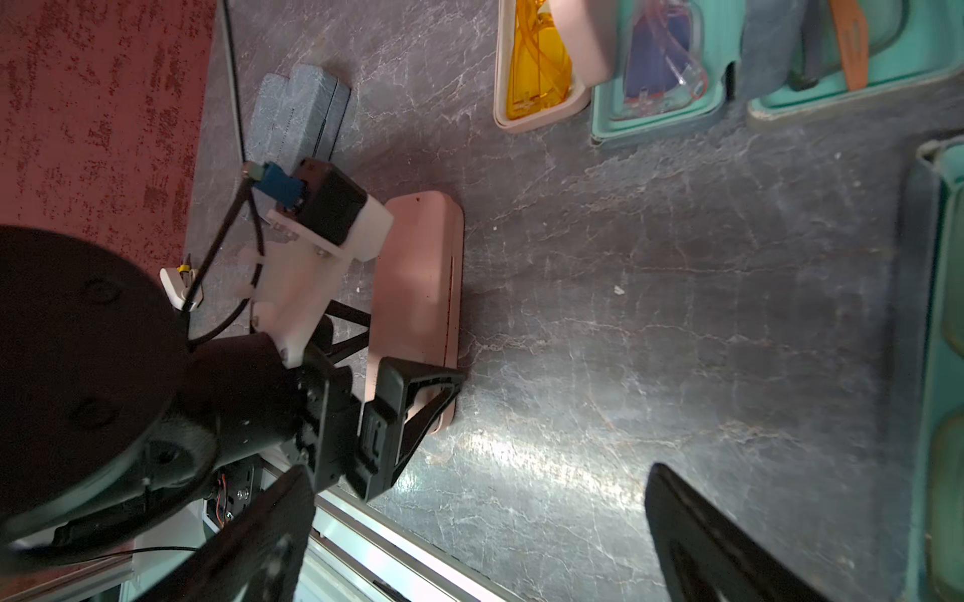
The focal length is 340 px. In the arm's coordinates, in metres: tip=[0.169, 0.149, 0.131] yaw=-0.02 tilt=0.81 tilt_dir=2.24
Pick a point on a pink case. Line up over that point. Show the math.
Pink case: at (416, 291)
Going straight down, the gripper lands at: (596, 413)
Gap right in the image ≈ -0.119 m
Gap up in the image ≈ 0.074 m
Image right, in the arm's axes = (cos(yaw), sin(yaw)) = (cos(-0.02), sin(-0.02)) = (1.000, -0.020)
Image up, in the arm's axes = (-sin(yaw), cos(yaw)) = (0.020, 1.000)
Move = gap right × image right + gap up × image up = -0.119 × (1.000, -0.020) + 0.074 × (0.020, 1.000) = (-0.118, 0.076) m
Goal = tip + move = (0.169, 0.149) + (-0.118, 0.076) = (0.051, 0.225) m
Distance to move = √((-0.118)² + 0.076²) = 0.140 m
Lined up to begin with (within 0.02 m)? 0.140 ≥ 0.02, so no
